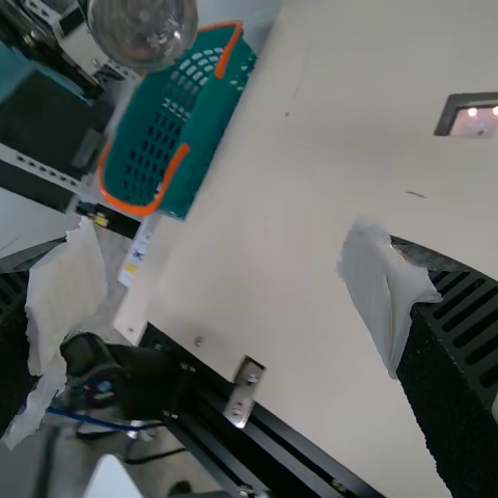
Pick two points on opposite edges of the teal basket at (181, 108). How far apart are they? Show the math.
Physical size ≈ 39.1 cm
Edge pixels: (130, 214), (219, 25)
Size in the image = √((219 - 130)² + (214 - 25)²) = 209 px
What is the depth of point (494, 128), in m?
0.398
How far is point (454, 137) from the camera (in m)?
0.422
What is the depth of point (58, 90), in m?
1.125
